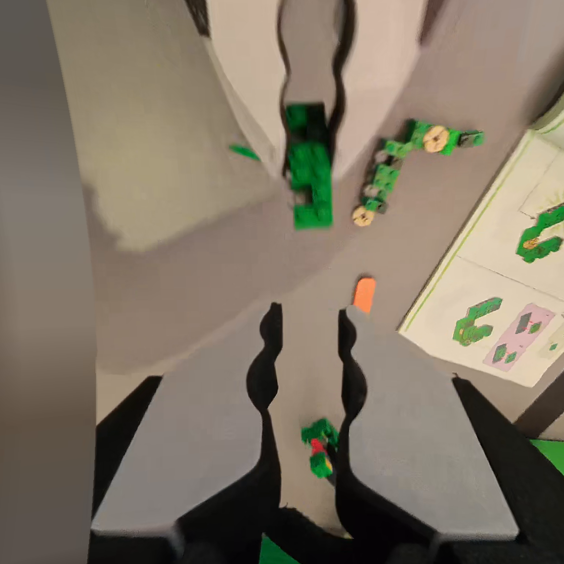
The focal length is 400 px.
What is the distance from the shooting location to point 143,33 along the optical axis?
0.271 meters

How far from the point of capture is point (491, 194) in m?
0.312

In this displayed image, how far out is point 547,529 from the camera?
0.180 ft

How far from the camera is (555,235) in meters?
0.328

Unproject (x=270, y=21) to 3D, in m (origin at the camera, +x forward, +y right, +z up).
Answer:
(0.136, -0.003, 0.078)

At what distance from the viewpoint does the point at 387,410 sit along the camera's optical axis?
0.264 feet

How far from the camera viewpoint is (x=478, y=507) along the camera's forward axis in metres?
0.059

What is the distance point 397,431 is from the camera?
0.246ft

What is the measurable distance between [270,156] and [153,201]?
172 mm

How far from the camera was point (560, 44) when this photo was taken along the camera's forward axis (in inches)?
10.75

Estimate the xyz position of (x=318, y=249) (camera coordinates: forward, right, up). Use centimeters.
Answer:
(33.3, 3.1, 2.3)

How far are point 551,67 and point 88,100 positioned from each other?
12.03 inches

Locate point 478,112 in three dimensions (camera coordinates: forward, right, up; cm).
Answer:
(29.0, 13.9, 11.5)

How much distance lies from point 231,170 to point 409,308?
0.631ft

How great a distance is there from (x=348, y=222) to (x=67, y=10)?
21.5 centimetres

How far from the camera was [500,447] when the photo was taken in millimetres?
70
